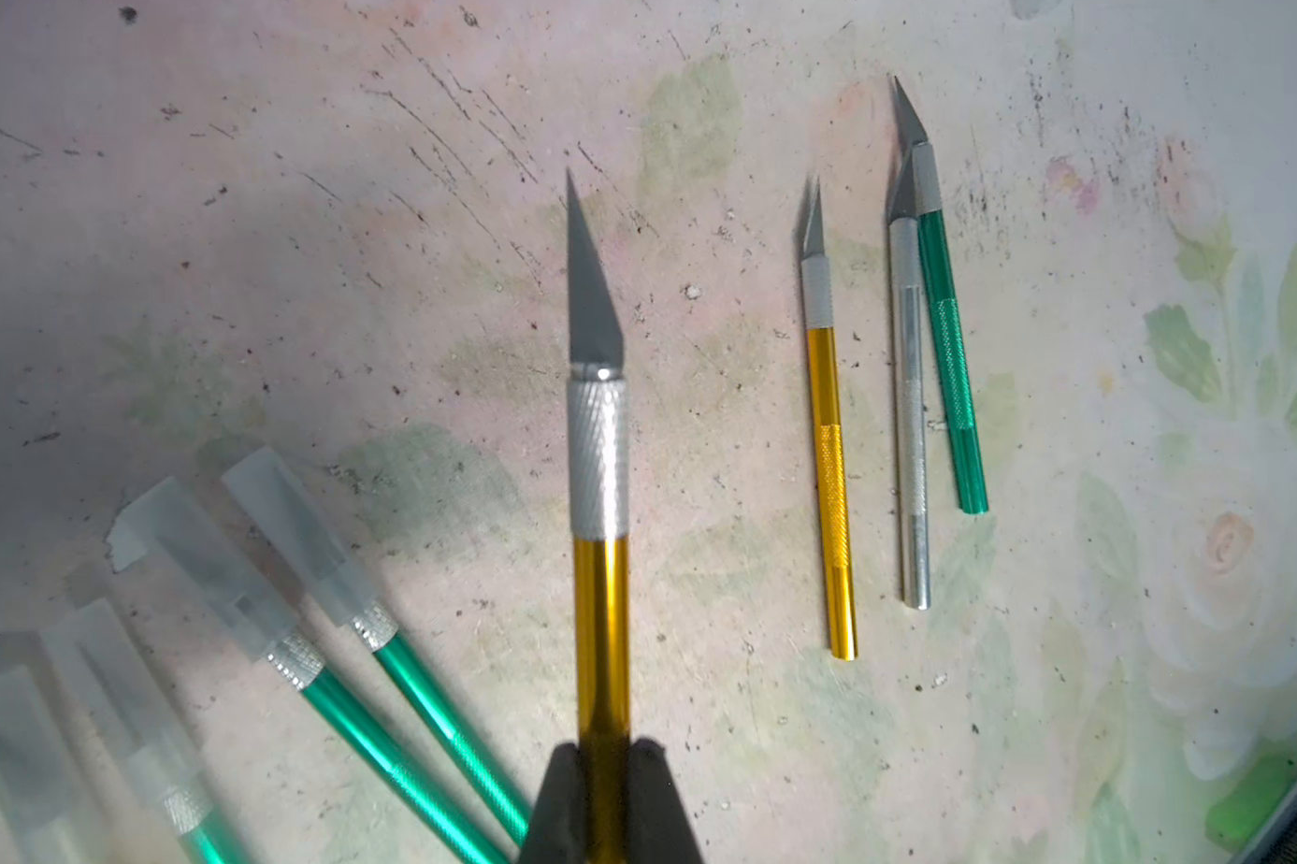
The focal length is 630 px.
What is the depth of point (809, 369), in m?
0.186
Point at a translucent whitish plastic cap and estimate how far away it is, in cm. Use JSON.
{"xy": [105, 676], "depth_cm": 12.6}
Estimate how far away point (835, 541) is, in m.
0.184
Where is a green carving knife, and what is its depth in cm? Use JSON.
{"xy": [934, 248], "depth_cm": 19.7}
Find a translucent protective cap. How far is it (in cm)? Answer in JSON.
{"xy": [266, 489], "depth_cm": 13.4}
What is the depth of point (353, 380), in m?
0.146
